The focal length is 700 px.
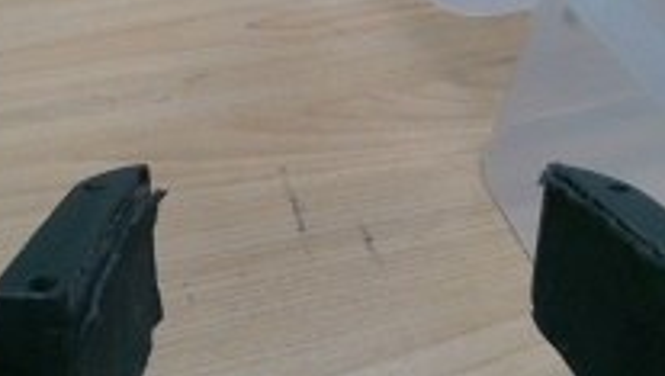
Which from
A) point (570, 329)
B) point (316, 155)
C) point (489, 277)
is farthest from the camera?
point (316, 155)

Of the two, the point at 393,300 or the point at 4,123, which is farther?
the point at 4,123

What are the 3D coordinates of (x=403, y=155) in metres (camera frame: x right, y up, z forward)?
(0.026, 0.012, 0.267)

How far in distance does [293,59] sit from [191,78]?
0.044 m

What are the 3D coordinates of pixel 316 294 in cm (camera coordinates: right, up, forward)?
(-0.6, -3.4, 22.7)

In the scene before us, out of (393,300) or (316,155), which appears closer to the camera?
(393,300)

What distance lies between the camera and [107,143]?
255 mm

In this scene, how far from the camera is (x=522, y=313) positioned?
23.2 cm

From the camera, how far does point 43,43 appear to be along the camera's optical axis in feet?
0.928

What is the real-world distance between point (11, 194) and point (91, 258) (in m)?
0.183

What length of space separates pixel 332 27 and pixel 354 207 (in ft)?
0.318

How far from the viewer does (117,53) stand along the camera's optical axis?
0.284 m

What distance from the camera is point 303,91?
11.09 inches

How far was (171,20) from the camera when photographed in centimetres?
30.0

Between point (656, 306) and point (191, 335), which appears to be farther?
point (191, 335)

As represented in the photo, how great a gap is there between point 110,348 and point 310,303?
0.487 feet

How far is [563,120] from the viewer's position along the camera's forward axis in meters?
0.213

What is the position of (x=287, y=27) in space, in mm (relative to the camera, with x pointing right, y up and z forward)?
(-20, 71, 304)

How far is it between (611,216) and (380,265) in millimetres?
151

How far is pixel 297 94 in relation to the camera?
0.281 meters

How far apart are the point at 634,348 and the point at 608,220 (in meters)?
0.015

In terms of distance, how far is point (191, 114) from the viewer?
268 millimetres

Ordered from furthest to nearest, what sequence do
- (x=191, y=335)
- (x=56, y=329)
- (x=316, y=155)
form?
(x=316, y=155), (x=191, y=335), (x=56, y=329)
